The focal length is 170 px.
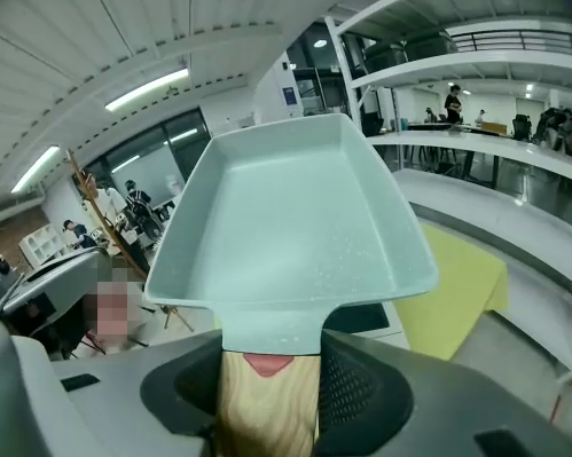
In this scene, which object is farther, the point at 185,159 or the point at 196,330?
the point at 185,159

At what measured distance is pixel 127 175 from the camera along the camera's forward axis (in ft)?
10.094

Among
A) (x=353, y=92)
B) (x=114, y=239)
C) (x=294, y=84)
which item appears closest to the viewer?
(x=114, y=239)

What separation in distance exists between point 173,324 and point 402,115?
796.8cm

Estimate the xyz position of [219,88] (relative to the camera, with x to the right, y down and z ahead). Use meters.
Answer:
(-1.418, -3.160, 3.197)

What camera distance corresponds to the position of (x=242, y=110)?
3.575m

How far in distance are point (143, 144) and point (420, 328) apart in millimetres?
4936

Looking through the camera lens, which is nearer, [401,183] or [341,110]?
[401,183]

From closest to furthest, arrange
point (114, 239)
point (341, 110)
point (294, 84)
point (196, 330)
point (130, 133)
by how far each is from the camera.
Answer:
point (114, 239) < point (196, 330) < point (130, 133) < point (294, 84) < point (341, 110)

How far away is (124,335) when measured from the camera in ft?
3.442

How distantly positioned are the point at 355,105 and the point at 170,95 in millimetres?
3787

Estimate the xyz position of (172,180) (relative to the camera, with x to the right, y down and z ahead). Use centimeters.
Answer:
(-243.7, -109.2, 330.4)

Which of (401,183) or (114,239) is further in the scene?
(401,183)

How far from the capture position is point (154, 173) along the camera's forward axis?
10.944 feet

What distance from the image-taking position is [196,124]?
341.6 centimetres

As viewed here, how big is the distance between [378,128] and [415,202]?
76.86 inches

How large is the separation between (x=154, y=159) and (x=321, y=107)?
464.0 cm

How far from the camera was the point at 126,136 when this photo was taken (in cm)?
277.1

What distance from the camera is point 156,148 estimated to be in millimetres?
3217

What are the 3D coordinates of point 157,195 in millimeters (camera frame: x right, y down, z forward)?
(-2994, -841, 3483)

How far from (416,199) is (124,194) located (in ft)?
16.818

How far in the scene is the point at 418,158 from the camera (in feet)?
10.978

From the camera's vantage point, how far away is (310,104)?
440.9 centimetres
